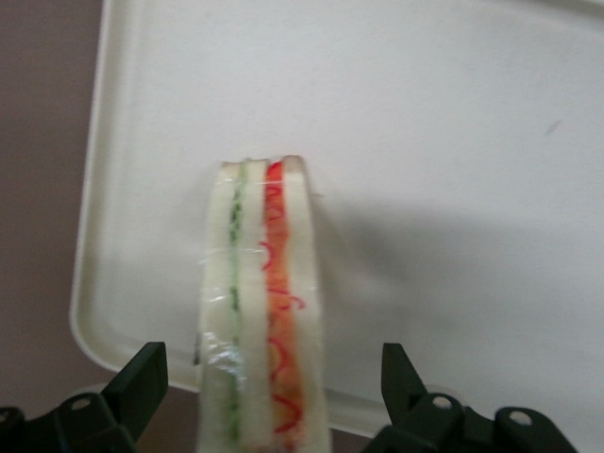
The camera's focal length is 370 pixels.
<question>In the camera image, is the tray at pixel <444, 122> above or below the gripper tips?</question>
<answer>The tray at pixel <444, 122> appears above the gripper tips in the camera image.</answer>
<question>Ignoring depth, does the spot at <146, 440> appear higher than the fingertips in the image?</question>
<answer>No.</answer>
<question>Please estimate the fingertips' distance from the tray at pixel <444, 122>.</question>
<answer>Close to 14.5 centimeters.</answer>
